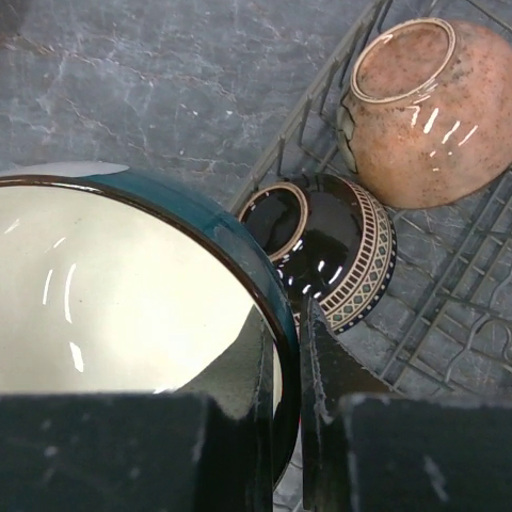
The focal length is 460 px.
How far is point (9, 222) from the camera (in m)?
0.127
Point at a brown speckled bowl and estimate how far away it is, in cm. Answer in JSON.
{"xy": [436, 112], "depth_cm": 25.4}
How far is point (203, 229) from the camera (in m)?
0.101
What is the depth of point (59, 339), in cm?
15.2
